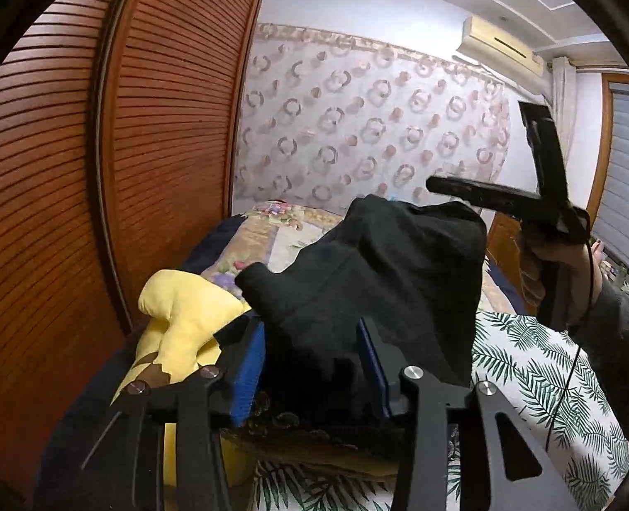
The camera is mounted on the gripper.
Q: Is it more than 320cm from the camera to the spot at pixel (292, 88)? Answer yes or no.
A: no
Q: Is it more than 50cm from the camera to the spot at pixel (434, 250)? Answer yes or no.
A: no
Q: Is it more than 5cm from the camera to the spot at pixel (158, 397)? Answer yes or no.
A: yes
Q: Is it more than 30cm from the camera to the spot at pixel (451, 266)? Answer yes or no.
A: no
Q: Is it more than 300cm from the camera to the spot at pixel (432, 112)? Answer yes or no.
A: no
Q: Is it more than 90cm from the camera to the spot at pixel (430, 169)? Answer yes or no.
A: yes
